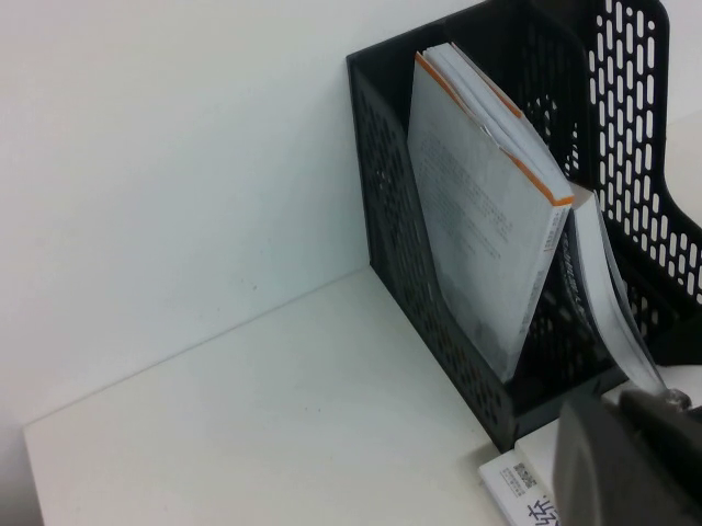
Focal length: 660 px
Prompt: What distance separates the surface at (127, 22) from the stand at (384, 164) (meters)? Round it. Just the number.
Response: 0.22

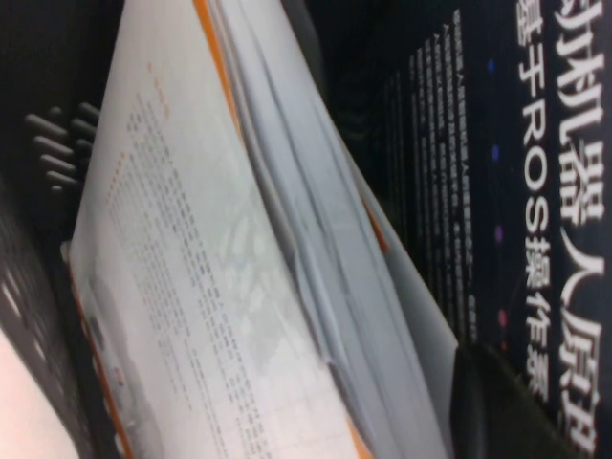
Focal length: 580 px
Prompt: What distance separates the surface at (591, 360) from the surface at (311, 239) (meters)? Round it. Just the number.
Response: 0.06

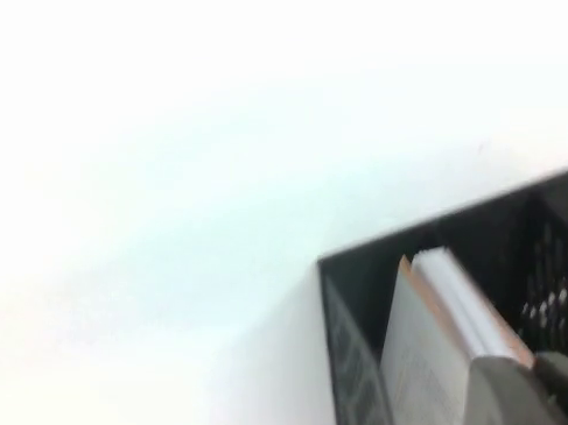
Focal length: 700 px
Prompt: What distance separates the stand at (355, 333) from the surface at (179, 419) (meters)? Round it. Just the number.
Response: 0.19

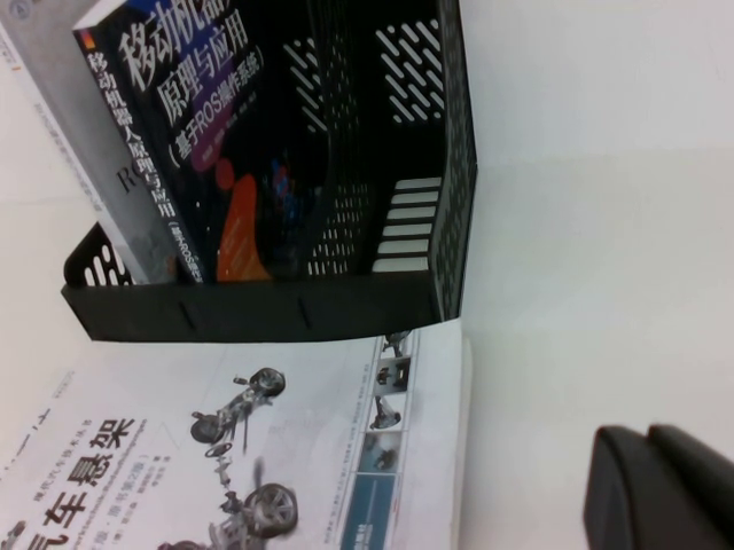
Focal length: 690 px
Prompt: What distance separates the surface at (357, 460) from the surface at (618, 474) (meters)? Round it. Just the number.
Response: 0.28

